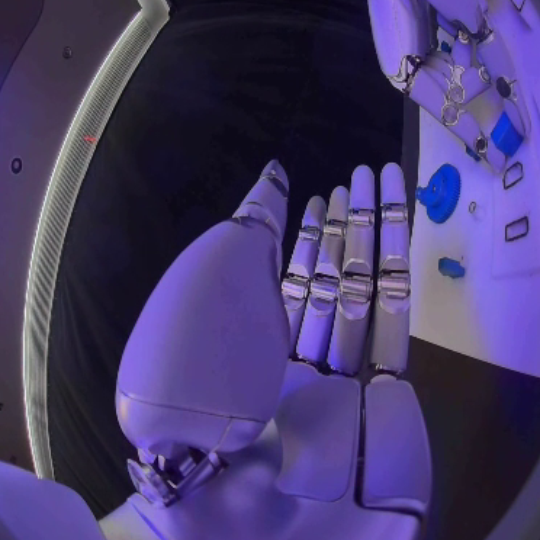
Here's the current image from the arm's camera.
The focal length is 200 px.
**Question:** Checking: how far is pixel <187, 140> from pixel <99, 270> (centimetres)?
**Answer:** 63.8

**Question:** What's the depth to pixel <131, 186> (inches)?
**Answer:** 28.2

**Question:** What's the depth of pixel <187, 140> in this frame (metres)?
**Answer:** 0.681

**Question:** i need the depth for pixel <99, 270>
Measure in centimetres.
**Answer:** 70.9

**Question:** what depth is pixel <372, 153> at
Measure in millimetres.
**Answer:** 558

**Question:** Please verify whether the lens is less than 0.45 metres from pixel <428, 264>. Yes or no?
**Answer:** yes

